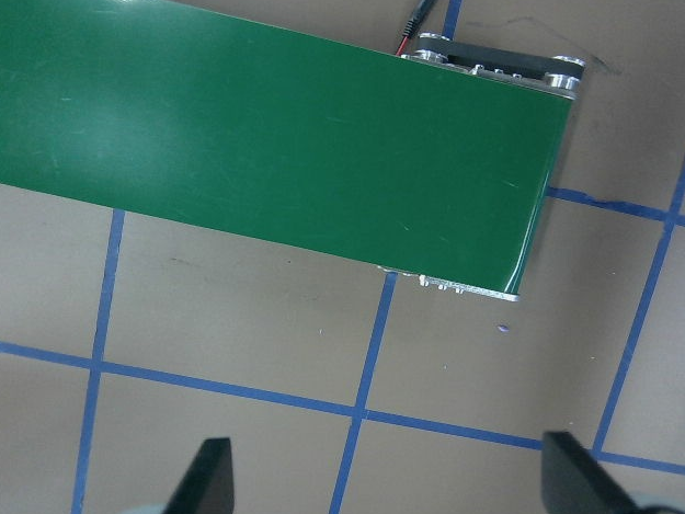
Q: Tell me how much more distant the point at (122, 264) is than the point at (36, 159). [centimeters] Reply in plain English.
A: The point at (122, 264) is more remote from the camera than the point at (36, 159) by 8.6cm.
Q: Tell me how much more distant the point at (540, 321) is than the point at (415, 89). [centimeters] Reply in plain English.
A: The point at (540, 321) is more remote from the camera than the point at (415, 89) by 10.7cm.
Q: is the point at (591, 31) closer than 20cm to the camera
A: Nope
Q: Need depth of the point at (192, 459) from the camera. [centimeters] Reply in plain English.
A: In this image, the depth of the point at (192, 459) is roughly 48.8cm.
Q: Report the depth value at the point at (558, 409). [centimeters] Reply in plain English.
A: From where the picture was taken, the point at (558, 409) is about 49.2cm away.
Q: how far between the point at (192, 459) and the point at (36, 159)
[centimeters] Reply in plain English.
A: The distance of the point at (192, 459) from the point at (36, 159) is about 30.1cm.
